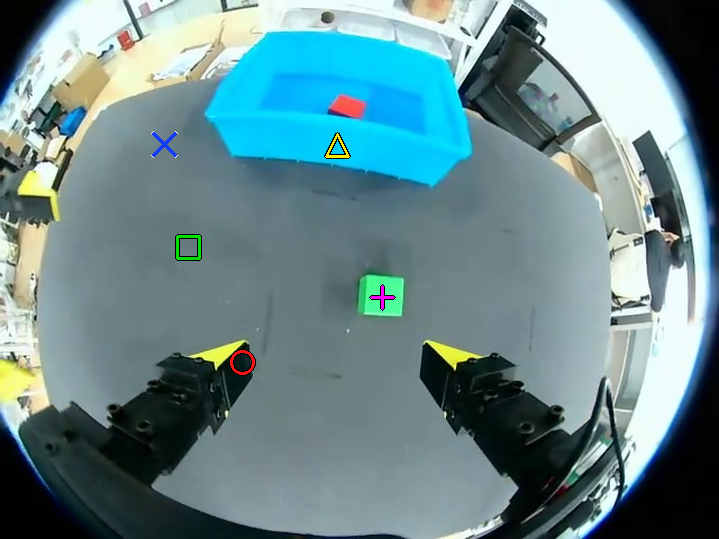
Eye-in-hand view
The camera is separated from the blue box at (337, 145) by 18.3 cm.
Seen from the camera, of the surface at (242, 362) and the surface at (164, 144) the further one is the surface at (164, 144).
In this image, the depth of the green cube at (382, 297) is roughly 16.9 cm.
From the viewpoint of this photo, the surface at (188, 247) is 18.4 cm away.
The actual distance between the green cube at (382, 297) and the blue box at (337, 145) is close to 12.9 cm.
